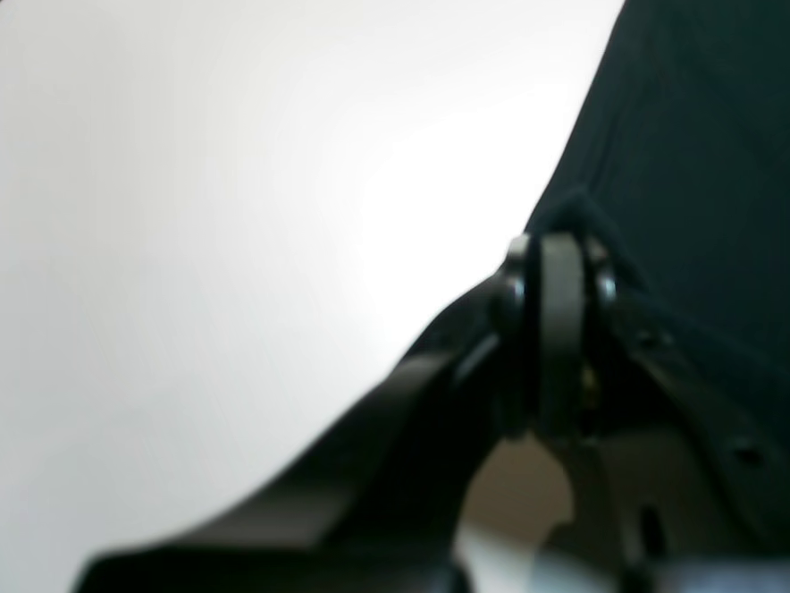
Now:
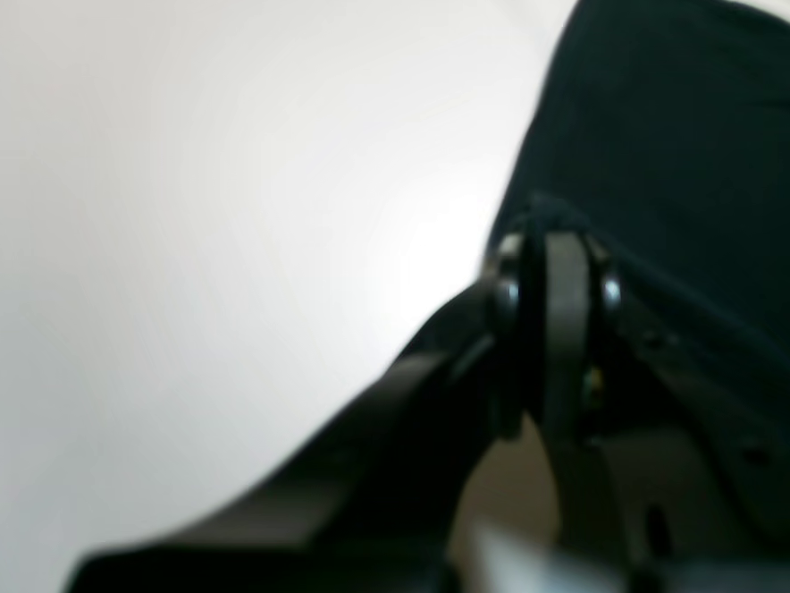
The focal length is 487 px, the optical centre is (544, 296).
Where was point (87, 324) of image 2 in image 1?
[239, 190]
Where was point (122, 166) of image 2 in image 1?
[268, 70]
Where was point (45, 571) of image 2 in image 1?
[203, 383]
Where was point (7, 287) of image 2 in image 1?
[172, 154]
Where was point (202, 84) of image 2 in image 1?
[332, 12]
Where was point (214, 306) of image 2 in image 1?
[345, 187]
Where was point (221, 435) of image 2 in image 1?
[353, 290]
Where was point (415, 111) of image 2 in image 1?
[511, 51]
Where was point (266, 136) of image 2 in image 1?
[387, 58]
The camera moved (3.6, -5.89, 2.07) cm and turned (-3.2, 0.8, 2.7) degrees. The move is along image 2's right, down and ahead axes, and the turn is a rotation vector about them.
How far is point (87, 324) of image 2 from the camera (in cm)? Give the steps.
Match in image 1: (239, 190)
Lens distortion: small
With the camera's turn undone = (239, 190) rotated by (3.2, -0.8, -2.7) degrees = (220, 175)
Shift in y = 175 − 324 = -149 px
Pixels from centre = 175 − 296 = -121 px
Depth = (focal length × move down − pixels from centre × move ahead) / shift = (487 × (-5.89) − (-121) × 2.07) / (-149) = (-2868.43 − (-250.47)) / (-149) = -2617.96 / (-149) = 17.6 cm
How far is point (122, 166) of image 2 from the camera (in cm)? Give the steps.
Match in image 1: (268, 70)
Lens distortion: small
With the camera's turn undone = (268, 70) rotated by (3.2, -0.8, -2.7) degrees = (240, 48)
Shift in x = 240 − 122 = 118 px
Pixels from centre = 240 − 544 = -304 px
Depth = (focal length × move right − pixels from centre × move ahead) / shift = (487 × 3.6 − (-304) × 2.07) / 118 = (1753.2 − (-629.28)) / 118 = 2382.48 / 118 = 20.2 cm
